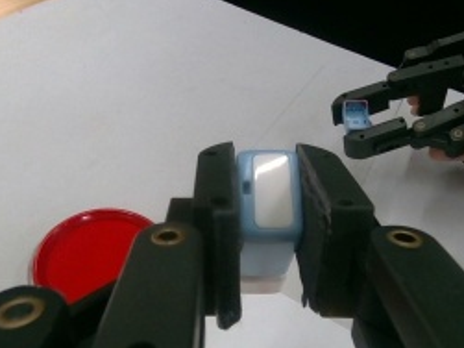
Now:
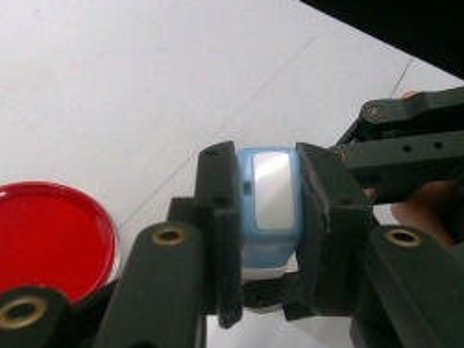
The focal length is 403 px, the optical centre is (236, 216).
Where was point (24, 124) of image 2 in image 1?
[86, 163]
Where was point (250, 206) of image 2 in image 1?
moved
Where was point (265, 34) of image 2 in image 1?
[278, 67]
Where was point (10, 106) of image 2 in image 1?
[73, 148]
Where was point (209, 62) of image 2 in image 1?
[232, 97]
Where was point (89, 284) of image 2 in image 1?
hidden
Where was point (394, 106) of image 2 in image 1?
moved
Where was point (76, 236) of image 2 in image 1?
hidden
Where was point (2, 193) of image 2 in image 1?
[78, 219]
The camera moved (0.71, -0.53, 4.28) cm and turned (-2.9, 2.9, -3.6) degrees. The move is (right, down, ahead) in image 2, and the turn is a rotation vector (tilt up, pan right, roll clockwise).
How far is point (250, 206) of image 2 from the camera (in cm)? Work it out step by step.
Match in image 1: it moved, so can't triangulate
Depth: about 10.1 cm
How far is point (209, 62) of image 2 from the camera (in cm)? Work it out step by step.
Match in image 1: (232, 97)
Lens distortion: small
Corrected for the turn = (232, 97) rotated by (2.9, -2.9, 3.6) degrees = (220, 74)
Shift in y = 74 - 62 = 12 px
Pixels from centre = 74 - 216 = -142 px
Depth = (focal length * move down - pixels from centre * move ahead) / shift = (403 * (-0.53) - (-142) * 4.28) / 12 = (-213.59 - (-607.76)) / 12 = 394.17 / 12 = 32.8 cm
